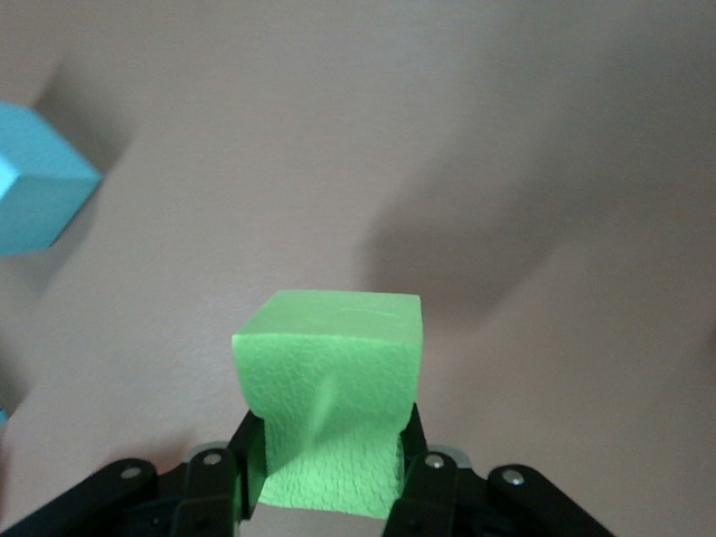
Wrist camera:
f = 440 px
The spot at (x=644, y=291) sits 236 mm from the camera.
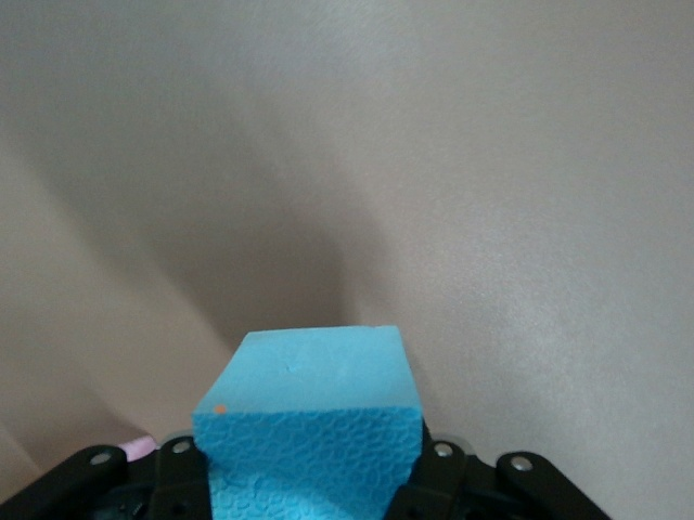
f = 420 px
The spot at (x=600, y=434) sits 218 mm from the camera.
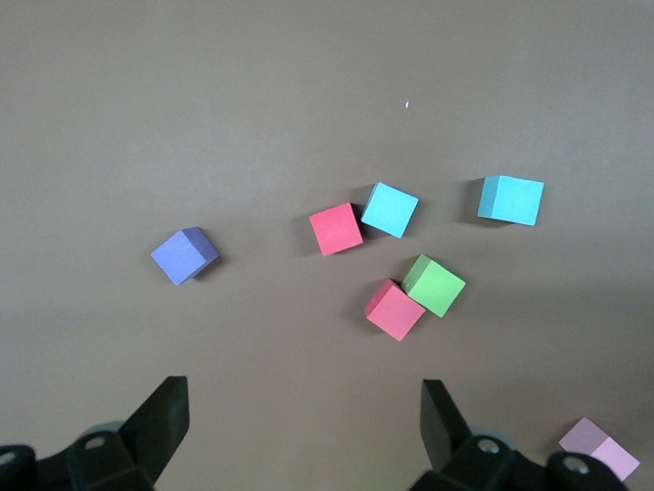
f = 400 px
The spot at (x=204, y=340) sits 642 mm from the camera.
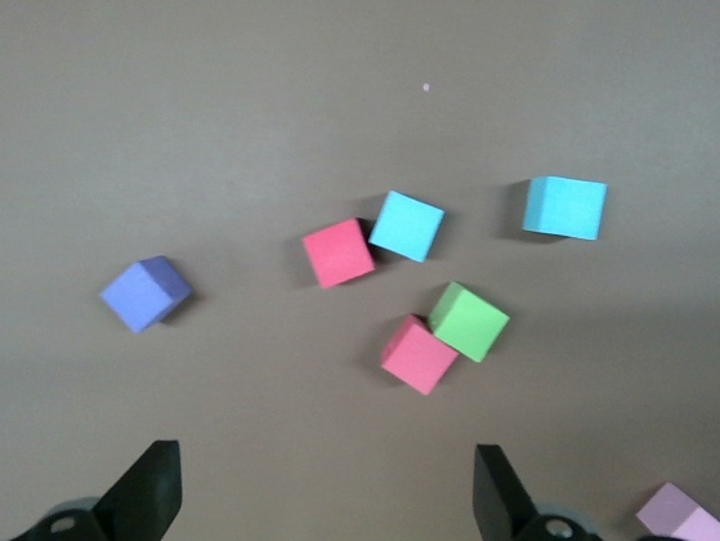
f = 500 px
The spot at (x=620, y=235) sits 581 mm from the camera.
